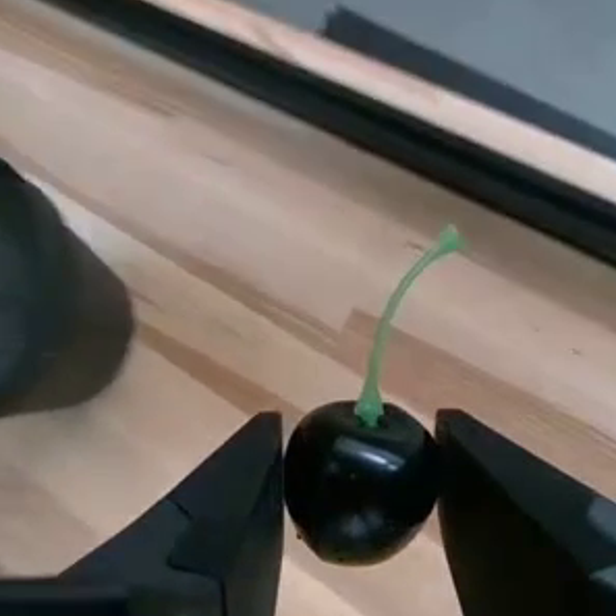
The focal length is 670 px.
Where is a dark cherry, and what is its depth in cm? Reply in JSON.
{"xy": [361, 469], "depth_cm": 9.4}
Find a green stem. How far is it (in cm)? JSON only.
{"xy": [370, 407], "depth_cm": 10.0}
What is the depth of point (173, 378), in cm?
33.9
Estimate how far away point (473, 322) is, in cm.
30.6
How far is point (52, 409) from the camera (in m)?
0.338
